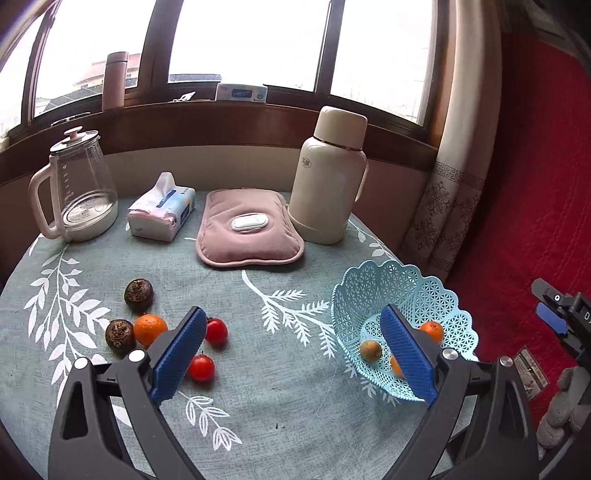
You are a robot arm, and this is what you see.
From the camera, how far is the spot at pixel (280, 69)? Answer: I'd say 22.2 inches.
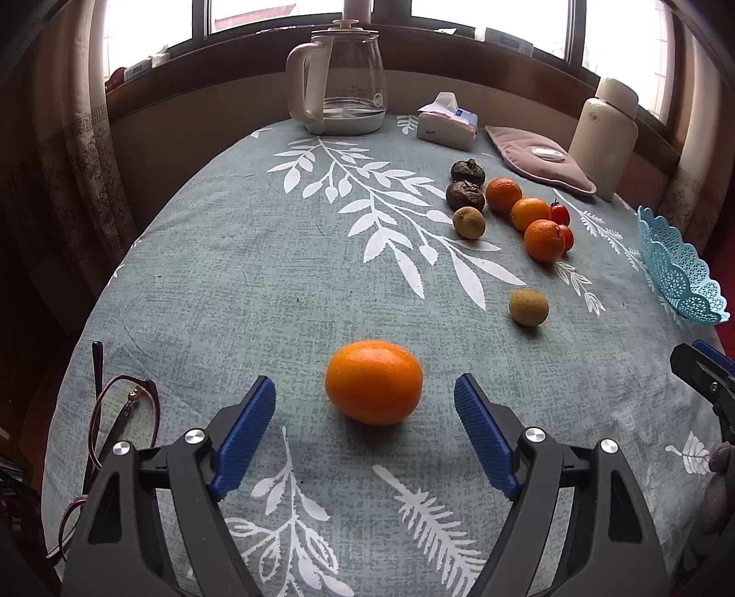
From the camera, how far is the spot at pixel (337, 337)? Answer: I'd say 6.1 inches.
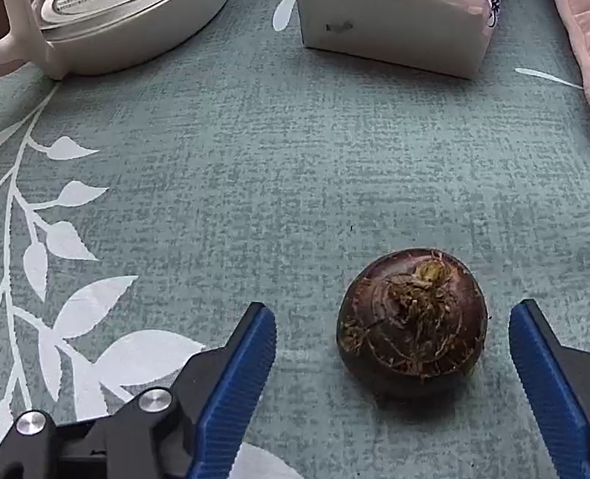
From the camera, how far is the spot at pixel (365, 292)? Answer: I'd say 4.8 inches.
